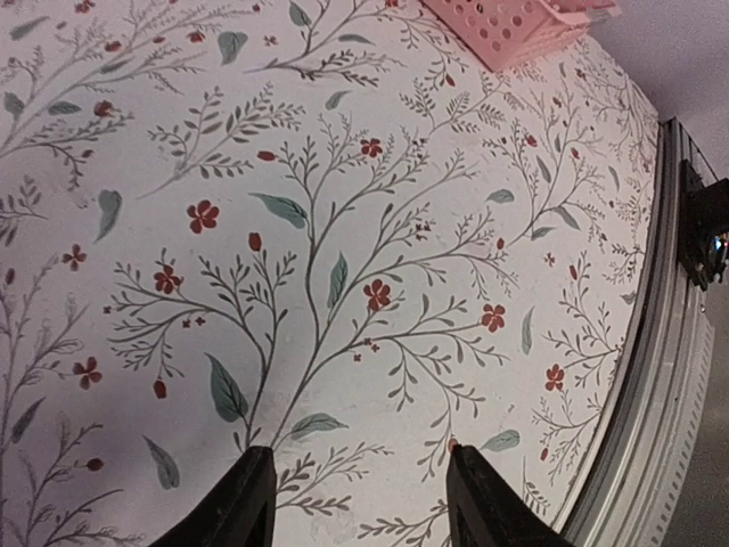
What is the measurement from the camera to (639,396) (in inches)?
9.82

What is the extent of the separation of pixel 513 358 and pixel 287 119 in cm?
19.1

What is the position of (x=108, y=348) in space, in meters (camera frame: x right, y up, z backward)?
(-0.113, -0.036, -0.147)

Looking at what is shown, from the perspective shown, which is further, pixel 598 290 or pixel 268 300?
pixel 598 290

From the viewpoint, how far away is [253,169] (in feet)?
0.633

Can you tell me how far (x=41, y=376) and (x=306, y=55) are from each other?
0.784ft

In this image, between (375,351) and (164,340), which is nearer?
(164,340)

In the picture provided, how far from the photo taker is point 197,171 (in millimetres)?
183

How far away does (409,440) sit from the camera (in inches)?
7.12

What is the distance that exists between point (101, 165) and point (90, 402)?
0.385 ft

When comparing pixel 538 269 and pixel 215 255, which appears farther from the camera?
pixel 538 269

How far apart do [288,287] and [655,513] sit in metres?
0.358

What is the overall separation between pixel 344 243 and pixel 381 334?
5.0 cm

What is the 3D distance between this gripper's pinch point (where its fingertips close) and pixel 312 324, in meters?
0.095

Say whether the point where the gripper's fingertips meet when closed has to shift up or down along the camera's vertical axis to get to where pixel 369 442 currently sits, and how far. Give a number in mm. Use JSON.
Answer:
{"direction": "down", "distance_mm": 32}

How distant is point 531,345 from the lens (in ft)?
0.726

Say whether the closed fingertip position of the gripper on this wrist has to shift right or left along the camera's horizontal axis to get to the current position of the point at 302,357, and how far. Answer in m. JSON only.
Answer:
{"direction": "left", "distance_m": 0.027}

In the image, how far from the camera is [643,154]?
355 mm

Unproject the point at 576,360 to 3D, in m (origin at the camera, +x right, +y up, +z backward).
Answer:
(0.147, -0.063, -0.232)

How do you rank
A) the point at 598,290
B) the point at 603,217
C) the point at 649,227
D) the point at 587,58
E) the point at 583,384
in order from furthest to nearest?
the point at 587,58
the point at 649,227
the point at 603,217
the point at 598,290
the point at 583,384

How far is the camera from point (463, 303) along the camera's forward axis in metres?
0.213

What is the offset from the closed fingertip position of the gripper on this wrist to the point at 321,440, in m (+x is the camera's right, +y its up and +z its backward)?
(-0.018, -0.028, -0.074)

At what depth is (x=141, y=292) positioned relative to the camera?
0.159 meters

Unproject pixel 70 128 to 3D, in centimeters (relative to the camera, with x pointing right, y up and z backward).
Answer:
(-16.1, 7.7, -16.4)

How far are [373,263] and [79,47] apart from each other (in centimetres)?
23.5

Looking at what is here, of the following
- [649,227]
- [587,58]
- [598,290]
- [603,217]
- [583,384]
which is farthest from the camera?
[587,58]

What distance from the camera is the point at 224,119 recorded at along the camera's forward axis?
196 mm
